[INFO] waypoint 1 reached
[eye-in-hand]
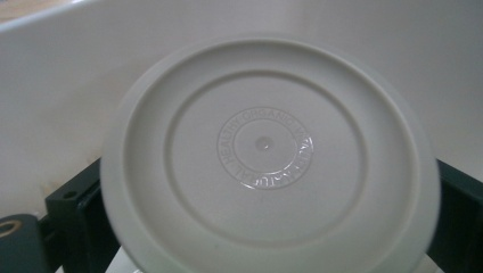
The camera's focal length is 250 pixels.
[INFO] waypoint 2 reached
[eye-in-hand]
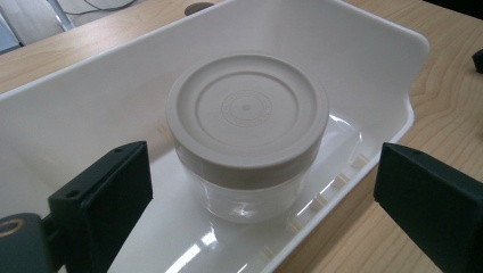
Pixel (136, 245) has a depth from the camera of 17 cm.
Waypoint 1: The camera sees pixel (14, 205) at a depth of 12 cm.
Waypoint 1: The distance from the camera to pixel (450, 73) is 17 cm.
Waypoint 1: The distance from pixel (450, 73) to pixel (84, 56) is 22 cm.
